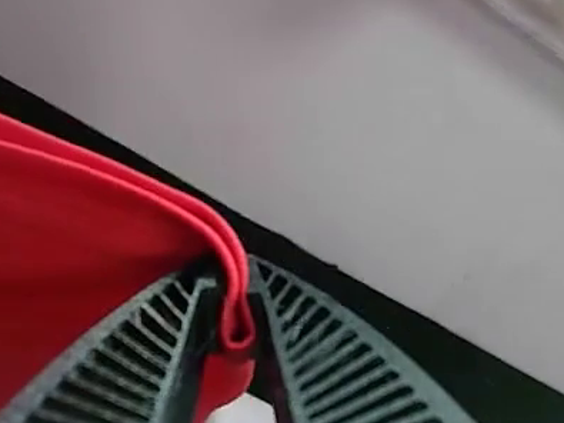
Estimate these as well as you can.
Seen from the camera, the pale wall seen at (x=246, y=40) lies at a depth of 14.7 in.
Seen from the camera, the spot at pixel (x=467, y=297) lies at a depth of 19.8 in.
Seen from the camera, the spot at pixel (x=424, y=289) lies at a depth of 20.0 in.
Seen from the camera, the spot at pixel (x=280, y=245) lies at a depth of 19.2 in.
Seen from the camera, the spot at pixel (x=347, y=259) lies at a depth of 19.8 in.
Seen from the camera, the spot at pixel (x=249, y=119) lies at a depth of 16.4 in.
